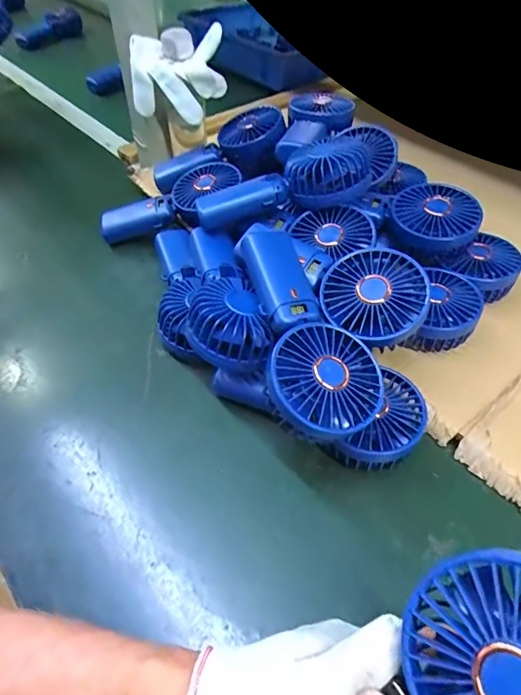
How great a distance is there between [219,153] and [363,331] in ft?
1.164

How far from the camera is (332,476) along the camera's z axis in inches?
15.00

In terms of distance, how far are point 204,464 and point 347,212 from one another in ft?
0.907

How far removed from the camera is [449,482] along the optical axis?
376 millimetres

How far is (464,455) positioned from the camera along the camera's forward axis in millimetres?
380

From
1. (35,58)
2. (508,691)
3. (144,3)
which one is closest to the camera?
(508,691)

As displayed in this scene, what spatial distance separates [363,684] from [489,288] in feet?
1.232

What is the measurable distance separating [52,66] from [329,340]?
122.2 cm

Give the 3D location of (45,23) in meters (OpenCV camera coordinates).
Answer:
(-0.520, -0.785, 1.091)

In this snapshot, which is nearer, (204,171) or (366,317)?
(366,317)

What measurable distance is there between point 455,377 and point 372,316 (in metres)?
0.126

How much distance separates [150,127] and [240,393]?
0.405m

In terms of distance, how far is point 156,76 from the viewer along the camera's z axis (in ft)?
1.717

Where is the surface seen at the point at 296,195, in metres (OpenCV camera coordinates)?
(0.036, -0.152, 0.452)

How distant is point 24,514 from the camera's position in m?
0.350

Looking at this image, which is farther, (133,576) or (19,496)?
(19,496)

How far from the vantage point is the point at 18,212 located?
77.0cm

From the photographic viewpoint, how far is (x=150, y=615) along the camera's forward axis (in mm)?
309

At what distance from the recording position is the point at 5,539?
0.338 m

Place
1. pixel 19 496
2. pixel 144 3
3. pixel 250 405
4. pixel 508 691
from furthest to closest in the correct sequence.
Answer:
1. pixel 144 3
2. pixel 250 405
3. pixel 19 496
4. pixel 508 691

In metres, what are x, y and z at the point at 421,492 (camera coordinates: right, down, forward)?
(0.133, 0.120, 0.373)

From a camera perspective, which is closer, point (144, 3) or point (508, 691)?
point (508, 691)

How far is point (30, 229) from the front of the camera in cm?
81.6
